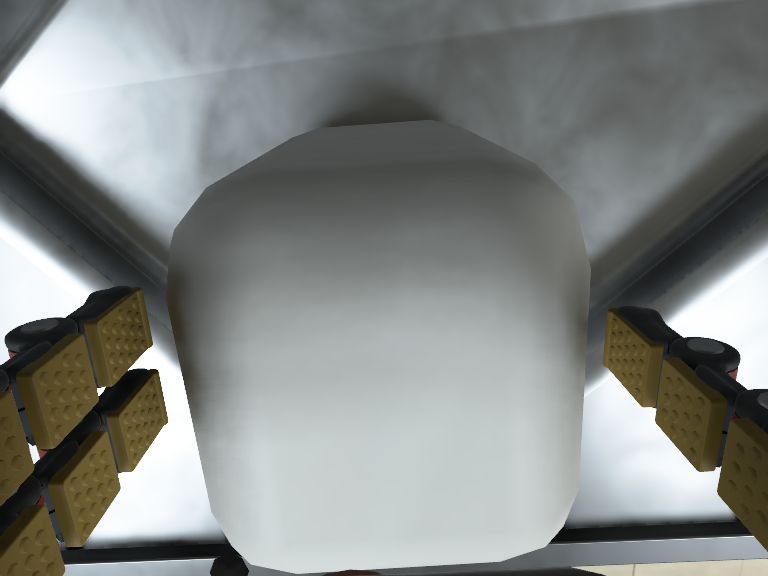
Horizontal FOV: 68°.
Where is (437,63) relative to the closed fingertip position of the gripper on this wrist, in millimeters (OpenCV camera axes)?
(32, -144, 153)

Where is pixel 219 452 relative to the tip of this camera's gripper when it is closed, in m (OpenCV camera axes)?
(-0.044, 0.028, -0.014)

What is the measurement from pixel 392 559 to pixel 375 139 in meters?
0.143

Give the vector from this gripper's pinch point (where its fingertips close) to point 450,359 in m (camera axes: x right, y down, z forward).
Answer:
(0.018, 0.001, -0.029)

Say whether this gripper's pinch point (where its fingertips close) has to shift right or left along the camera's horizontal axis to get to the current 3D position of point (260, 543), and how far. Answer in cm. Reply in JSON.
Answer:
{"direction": "left", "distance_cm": 3.4}

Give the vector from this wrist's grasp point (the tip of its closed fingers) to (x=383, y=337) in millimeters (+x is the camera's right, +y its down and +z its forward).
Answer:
(1, -5, -31)

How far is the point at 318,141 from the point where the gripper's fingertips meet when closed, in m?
0.095

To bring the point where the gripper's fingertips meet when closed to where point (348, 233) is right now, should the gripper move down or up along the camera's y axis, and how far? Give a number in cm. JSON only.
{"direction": "up", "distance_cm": 3.0}

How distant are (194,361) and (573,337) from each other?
0.099 meters

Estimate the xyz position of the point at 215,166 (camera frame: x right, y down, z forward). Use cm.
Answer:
(-10.1, -7.3, 34.0)

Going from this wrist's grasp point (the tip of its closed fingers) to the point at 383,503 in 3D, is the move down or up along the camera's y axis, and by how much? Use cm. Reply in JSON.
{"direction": "down", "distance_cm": 4.2}

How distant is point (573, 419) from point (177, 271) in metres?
0.114

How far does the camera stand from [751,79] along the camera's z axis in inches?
12.80

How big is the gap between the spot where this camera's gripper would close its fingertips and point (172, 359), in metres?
0.212

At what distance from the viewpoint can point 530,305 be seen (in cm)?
13.7

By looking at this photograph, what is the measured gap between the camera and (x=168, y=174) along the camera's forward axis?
1.119 ft

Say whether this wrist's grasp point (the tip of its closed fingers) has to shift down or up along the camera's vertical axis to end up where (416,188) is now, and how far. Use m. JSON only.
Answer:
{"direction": "up", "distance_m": 0.041}

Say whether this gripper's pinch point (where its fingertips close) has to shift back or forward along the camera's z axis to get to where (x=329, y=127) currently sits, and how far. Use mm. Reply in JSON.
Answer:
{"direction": "forward", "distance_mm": 133}

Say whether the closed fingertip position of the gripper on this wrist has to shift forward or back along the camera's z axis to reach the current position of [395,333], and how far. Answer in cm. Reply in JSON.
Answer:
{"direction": "back", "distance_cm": 3.1}

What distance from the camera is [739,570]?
1.584 m
